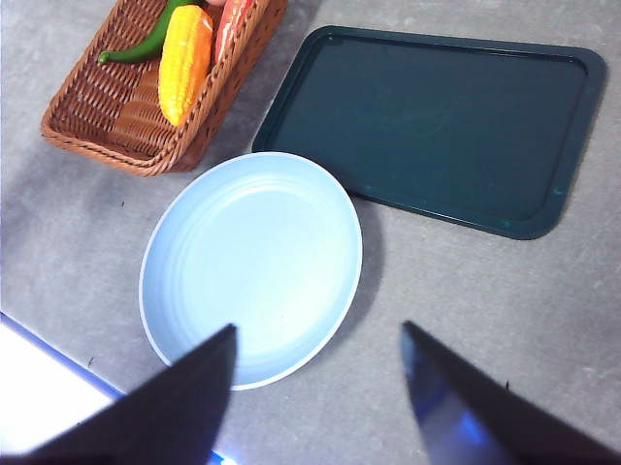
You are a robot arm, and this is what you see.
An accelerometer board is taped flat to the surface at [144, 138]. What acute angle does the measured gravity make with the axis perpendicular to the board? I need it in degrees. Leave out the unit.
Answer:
3
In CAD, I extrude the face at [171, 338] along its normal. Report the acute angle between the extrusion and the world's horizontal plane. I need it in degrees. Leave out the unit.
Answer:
27
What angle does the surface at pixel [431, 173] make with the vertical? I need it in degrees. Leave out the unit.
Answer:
89
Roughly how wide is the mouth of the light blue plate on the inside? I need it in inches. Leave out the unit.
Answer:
7.1
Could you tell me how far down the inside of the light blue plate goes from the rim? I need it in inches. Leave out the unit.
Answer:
1.1
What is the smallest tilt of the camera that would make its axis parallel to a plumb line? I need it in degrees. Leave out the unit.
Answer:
30
